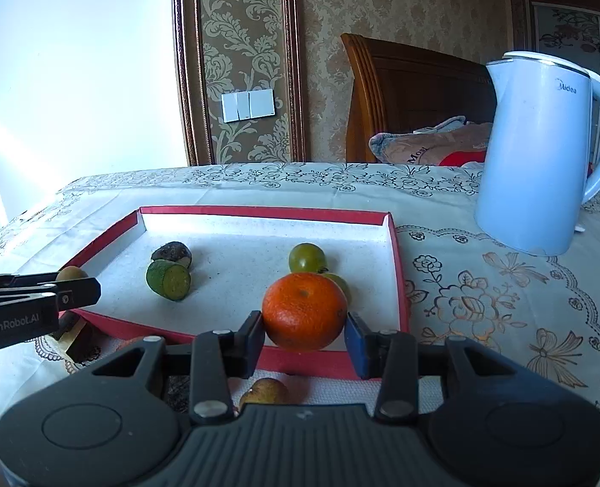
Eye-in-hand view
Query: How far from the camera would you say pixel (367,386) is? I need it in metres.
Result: 0.188 metres.
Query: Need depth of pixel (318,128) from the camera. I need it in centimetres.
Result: 115.5 centimetres.
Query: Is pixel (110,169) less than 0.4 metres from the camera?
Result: Nope.
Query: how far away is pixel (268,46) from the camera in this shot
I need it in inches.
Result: 34.3 inches.
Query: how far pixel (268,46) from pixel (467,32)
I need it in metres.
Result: 1.431 metres.
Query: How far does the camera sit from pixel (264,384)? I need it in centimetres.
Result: 16.8 centimetres.
